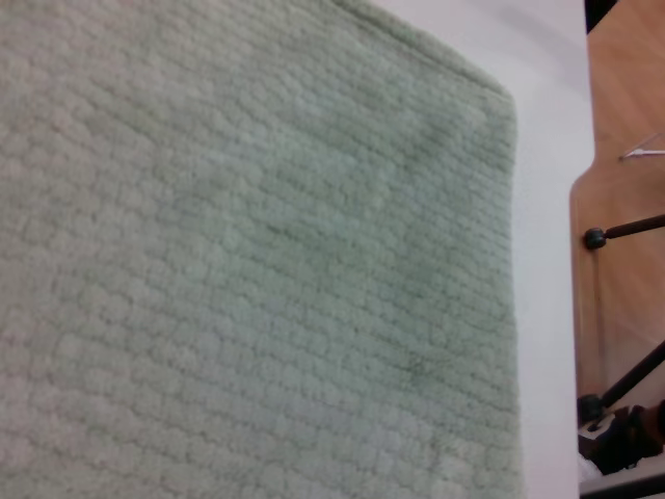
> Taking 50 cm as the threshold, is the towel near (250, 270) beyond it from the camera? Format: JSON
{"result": false}
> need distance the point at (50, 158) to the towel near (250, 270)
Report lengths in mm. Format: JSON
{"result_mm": 84}
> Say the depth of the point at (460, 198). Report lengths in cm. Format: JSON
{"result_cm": 33.5}
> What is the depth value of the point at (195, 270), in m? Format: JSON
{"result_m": 0.241}
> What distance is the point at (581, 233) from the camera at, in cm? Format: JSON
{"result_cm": 174.9}
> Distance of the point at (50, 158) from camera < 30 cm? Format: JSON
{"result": true}
